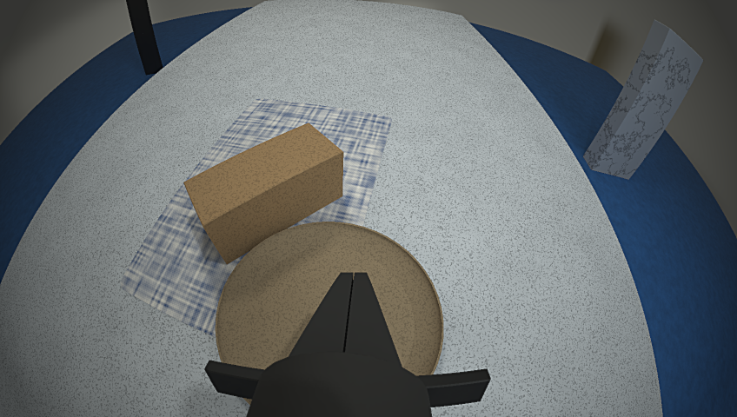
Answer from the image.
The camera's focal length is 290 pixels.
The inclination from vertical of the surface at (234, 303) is 67 degrees.
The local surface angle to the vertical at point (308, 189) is 0 degrees.
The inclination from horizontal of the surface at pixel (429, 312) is 26 degrees.
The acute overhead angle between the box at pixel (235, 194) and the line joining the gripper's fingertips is 41 degrees.
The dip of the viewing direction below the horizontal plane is 51 degrees.
